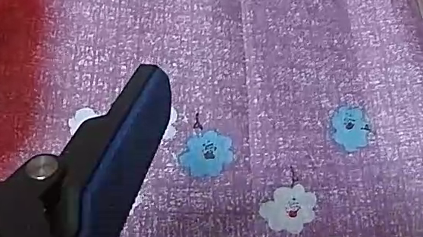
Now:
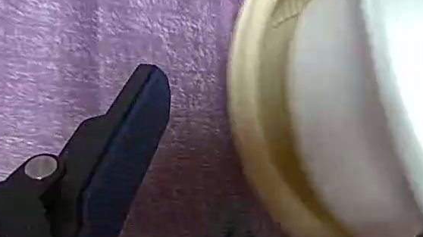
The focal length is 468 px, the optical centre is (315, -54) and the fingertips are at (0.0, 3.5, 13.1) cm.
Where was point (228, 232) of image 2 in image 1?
[348, 125]
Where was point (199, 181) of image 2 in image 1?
[322, 79]
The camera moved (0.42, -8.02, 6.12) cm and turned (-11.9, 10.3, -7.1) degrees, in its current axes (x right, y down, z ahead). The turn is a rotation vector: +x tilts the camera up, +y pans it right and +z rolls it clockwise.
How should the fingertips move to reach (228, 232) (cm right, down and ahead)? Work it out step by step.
In image 1: (348, 125)
Lens distortion: too large to triangulate
Depth: about 16.5 cm
Right of the camera: about -3.6 cm
Down from the camera: about 11.9 cm
From the fingertips = (right, down, depth) - fingertips = (-3.6, 11.9, 16.5) - (0.0, 3.5, 13.1) = (-3.6, 8.4, 3.4) cm
Between the fingers? no
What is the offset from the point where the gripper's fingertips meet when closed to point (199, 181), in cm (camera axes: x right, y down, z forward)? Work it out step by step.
In image 1: (322, 79)
Lens distortion: too large to triangulate
Depth: about 16.8 cm
Right of the camera: about -4.7 cm
Down from the camera: about 9.5 cm
From the fingertips = (right, down, depth) - fingertips = (-4.7, 9.5, 16.8) - (0.0, 3.5, 13.1) = (-4.7, 6.0, 3.7) cm
Between the fingers? no
